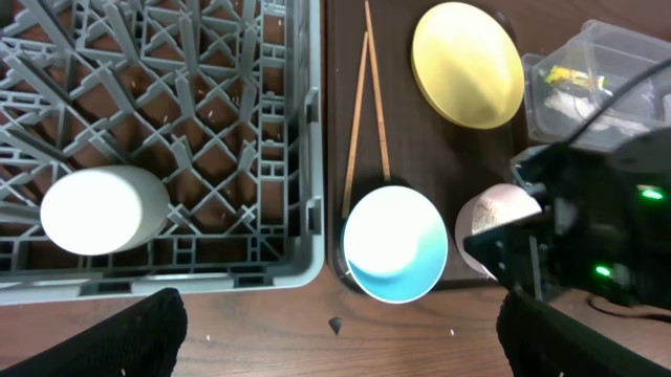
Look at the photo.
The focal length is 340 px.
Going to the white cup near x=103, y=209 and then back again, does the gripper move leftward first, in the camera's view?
Yes.
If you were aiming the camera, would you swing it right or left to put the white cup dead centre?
Left.
